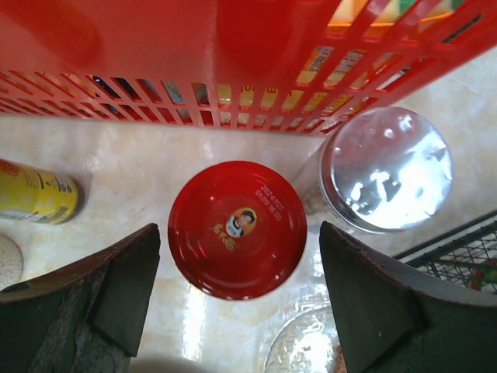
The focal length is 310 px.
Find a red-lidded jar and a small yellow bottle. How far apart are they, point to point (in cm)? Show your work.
Red-lidded jar: at (237, 229), depth: about 14.0 cm
Small yellow bottle: at (36, 196), depth: about 21.3 cm
Difference in the image plane: about 14.5 cm
Depth difference = 21.3 - 14.0 = 7.3 cm
Distance = sqrt(difference in the image plane^2 + depth difference^2) = sqrt(14.5^2 + 7.3^2) = 16.2 cm
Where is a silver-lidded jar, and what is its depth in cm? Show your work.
Pixel: (378, 176)
Opposite edges: (351, 121), (397, 230)
Size in the image = sqrt((397 - 351)^2 + (230 - 121)^2) = 118 px
Real size: about 5.1 cm
Depth = focal length * real size / size in the image = 310 * 5.1 / 118 = 13.4 cm
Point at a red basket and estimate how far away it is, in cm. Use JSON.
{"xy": [199, 62], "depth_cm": 15.0}
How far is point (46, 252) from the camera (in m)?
0.268
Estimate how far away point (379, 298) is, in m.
0.085
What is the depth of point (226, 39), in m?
0.126
